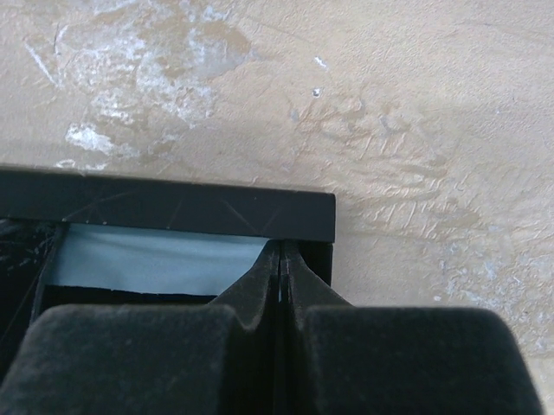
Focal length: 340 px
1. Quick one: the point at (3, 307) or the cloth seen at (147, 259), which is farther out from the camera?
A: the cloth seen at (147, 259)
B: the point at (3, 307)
A
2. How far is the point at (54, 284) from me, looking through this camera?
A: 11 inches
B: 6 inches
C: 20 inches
B
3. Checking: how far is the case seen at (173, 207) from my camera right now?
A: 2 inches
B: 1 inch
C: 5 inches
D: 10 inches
C
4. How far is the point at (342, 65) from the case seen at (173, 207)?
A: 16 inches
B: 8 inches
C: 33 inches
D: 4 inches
D
